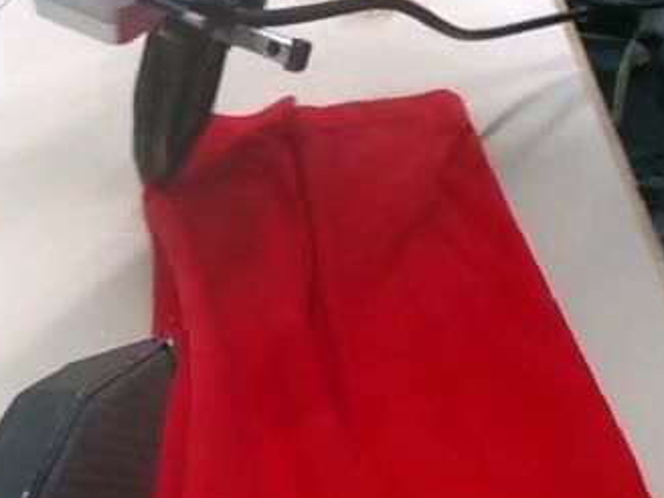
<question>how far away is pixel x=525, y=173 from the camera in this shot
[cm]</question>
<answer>36.1 cm</answer>
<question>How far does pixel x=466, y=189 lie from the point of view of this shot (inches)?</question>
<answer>13.9 in</answer>
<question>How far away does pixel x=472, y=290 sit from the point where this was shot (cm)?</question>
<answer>30.0 cm</answer>
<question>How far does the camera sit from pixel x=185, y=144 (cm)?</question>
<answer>35.2 cm</answer>
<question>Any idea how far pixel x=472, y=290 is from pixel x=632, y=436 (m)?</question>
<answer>0.084 m</answer>
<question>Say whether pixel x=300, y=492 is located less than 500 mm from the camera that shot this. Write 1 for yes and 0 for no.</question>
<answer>1</answer>
